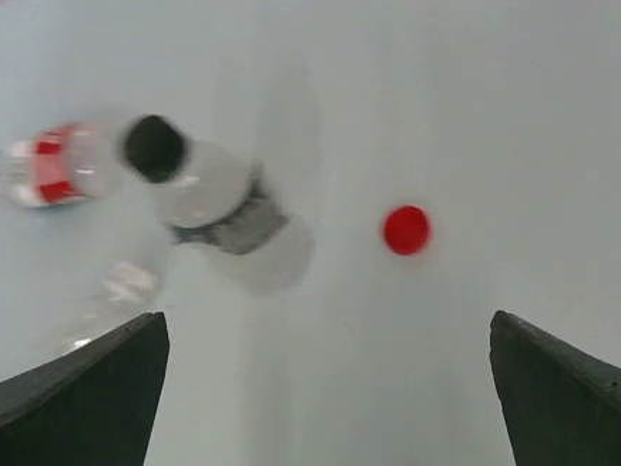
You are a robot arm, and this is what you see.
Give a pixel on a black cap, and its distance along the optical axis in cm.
[154, 143], 26.8 centimetres
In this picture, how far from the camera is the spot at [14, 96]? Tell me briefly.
Somewhere near 61.4 centimetres.
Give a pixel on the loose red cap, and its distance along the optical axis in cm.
[408, 228], 36.0 centimetres
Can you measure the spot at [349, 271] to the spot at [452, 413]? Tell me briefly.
Straight line: 11.4 centimetres.
